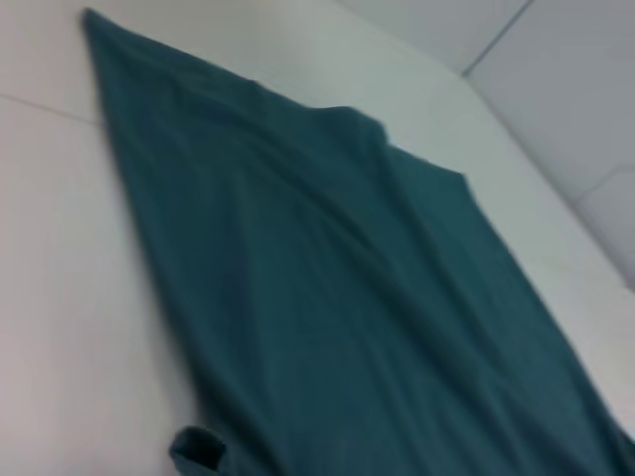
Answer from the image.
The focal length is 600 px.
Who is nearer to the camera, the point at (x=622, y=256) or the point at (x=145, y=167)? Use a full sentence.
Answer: Between the point at (x=145, y=167) and the point at (x=622, y=256), the nearer to the camera turns out to be the point at (x=145, y=167).
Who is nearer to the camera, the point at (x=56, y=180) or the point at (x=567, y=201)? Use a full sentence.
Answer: Between the point at (x=567, y=201) and the point at (x=56, y=180), the nearer to the camera turns out to be the point at (x=56, y=180).
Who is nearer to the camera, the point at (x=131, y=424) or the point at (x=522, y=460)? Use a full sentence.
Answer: Between the point at (x=522, y=460) and the point at (x=131, y=424), the nearer to the camera turns out to be the point at (x=131, y=424).
